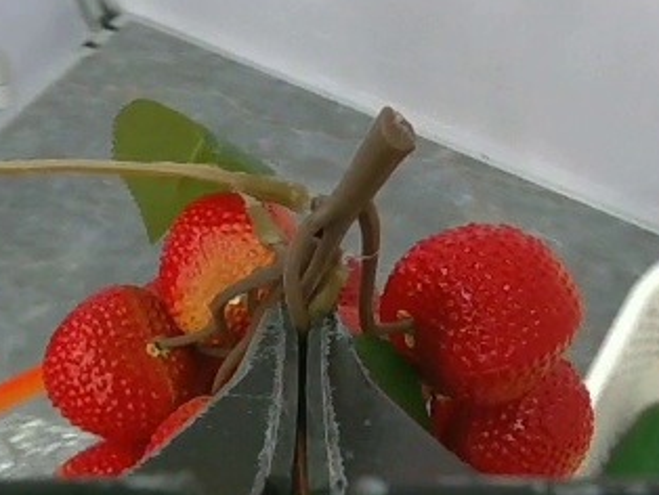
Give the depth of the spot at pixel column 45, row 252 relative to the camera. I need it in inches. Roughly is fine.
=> 26 inches
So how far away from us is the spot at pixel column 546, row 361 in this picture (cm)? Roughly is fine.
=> 16 centimetres
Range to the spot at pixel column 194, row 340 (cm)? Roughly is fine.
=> 19 centimetres
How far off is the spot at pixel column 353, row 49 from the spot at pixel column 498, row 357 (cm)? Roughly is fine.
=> 55 centimetres
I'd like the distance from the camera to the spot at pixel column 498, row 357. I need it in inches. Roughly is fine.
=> 6 inches
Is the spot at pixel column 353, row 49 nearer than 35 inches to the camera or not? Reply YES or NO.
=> YES
